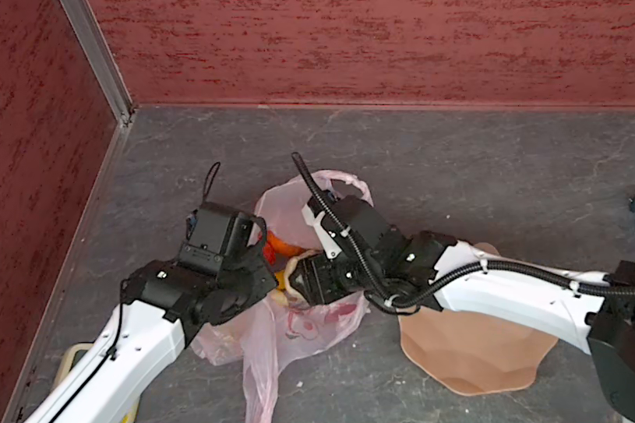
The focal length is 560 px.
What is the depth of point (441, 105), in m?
1.279
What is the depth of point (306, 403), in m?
0.851
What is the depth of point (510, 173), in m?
1.132
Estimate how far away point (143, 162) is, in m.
1.148
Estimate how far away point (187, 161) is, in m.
1.153
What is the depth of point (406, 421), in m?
0.829
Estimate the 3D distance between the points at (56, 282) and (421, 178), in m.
0.704
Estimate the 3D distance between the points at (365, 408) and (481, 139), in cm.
59.4
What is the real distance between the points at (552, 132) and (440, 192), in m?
0.299
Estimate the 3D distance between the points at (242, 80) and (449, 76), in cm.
44.6
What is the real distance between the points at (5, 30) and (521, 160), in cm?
94.0
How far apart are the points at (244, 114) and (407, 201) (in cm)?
41.7
